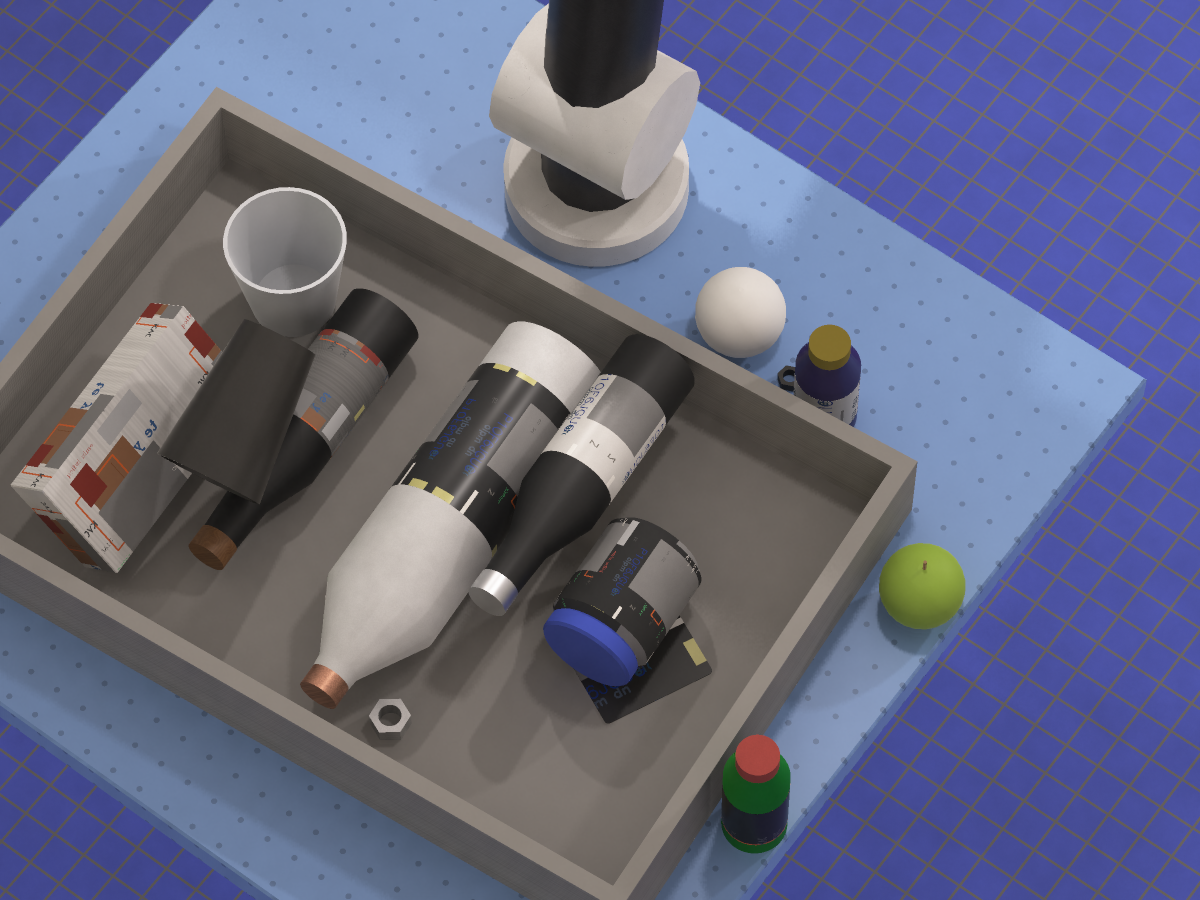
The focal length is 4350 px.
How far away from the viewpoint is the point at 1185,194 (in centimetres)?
399.2

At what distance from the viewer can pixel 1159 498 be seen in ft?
12.617

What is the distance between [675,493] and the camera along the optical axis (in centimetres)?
314.4

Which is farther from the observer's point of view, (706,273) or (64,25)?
(64,25)

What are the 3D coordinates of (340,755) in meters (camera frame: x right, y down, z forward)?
(-0.178, 0.210, 2.982)

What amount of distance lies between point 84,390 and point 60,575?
0.481ft

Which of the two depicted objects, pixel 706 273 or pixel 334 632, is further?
pixel 706 273

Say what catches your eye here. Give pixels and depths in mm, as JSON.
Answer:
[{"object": "bottle", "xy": [446, 509], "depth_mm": 3042}, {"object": "nut", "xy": [390, 708], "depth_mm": 3058}]

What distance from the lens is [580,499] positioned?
303.3cm

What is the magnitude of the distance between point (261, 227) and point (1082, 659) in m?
0.952

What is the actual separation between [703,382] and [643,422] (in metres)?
0.082

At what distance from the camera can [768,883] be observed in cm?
367.8

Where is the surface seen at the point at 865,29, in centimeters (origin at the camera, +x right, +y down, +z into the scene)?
(24.9, -39.5, 408.0)

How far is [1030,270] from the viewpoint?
3956mm

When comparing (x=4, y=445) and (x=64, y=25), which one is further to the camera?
(x=64, y=25)

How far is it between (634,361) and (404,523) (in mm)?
203

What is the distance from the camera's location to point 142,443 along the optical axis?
3097mm

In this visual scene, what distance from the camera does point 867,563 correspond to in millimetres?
3090
